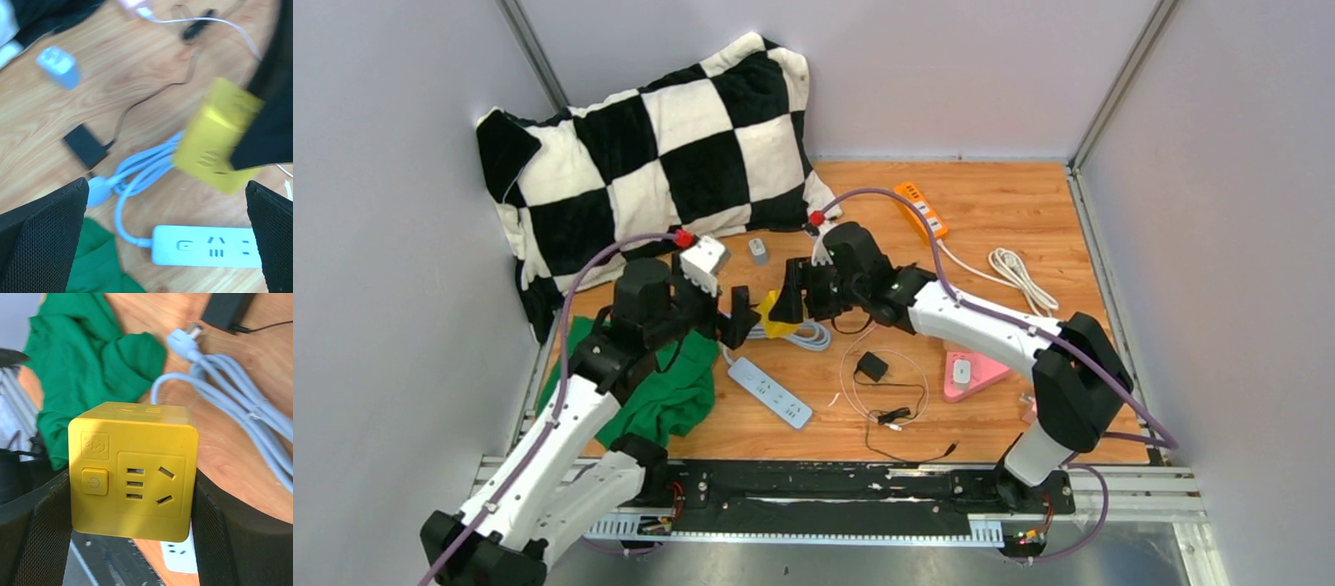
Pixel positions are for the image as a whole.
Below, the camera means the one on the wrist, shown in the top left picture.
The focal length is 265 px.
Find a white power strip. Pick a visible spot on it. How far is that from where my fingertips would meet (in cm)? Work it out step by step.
Where the fingertips would meet: at (165, 182), depth ≈ 14.9 cm
White power strip: at (208, 248), depth ≈ 30.1 cm
Ahead = object depth - fingertip depth = 30.1 - 14.9 = 15.2 cm
Right of the fingertips ≈ 5.0 cm
Down from the fingertips ≈ 9.5 cm
Distance = sqrt(ahead^2 + right^2 + down^2) = sqrt(15.2^2 + 5.0^2 + 9.5^2) = 18.6 cm
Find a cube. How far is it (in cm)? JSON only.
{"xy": [216, 143], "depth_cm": 17.9}
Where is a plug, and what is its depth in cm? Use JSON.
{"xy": [97, 191], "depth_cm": 30.7}
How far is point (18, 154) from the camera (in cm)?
33.9
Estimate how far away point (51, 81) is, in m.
0.369
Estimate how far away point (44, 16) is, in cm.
36.4
